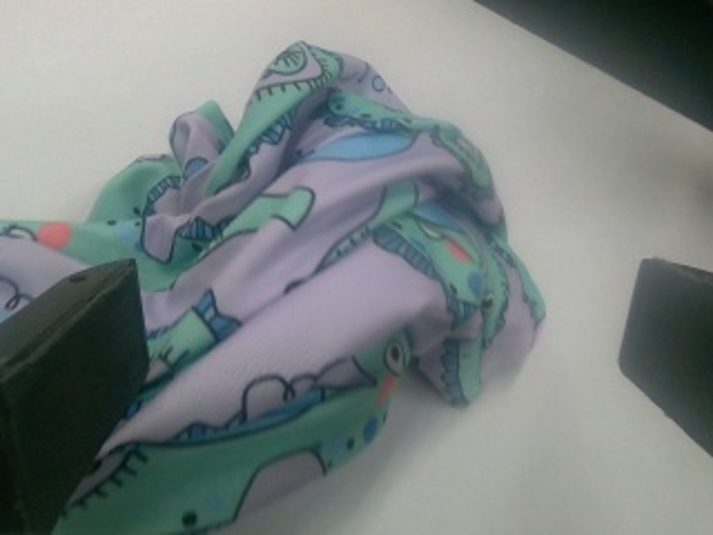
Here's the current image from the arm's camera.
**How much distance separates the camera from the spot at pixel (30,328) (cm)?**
6.2

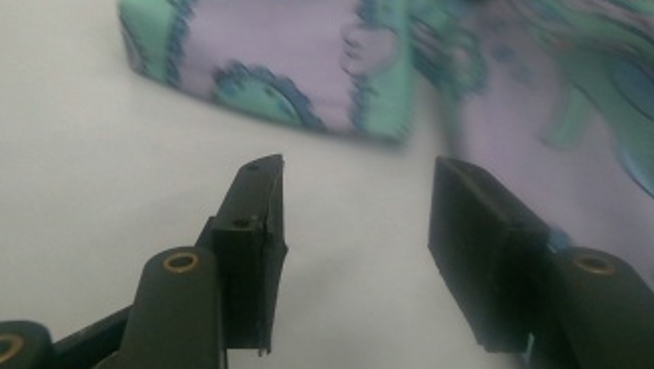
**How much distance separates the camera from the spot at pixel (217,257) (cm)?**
7.4

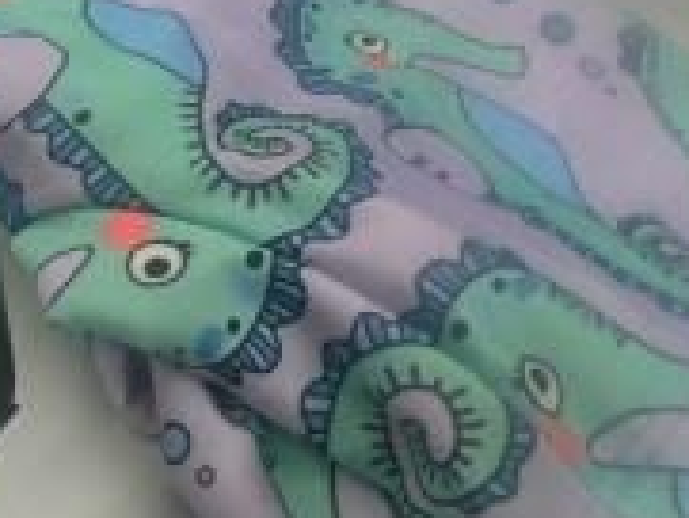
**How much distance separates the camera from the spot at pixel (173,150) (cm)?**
13.8

